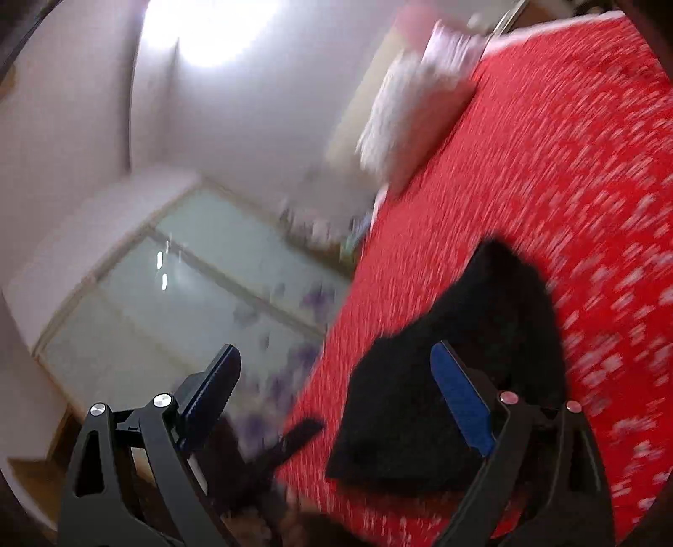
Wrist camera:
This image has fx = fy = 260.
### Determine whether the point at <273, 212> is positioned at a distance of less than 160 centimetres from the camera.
No.

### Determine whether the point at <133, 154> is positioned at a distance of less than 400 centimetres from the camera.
Yes.

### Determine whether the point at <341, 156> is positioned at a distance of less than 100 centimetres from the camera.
No.

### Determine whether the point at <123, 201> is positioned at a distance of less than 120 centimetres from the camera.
No.

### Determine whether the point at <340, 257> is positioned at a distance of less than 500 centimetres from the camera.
Yes.

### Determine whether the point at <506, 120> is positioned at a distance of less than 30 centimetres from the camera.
No.

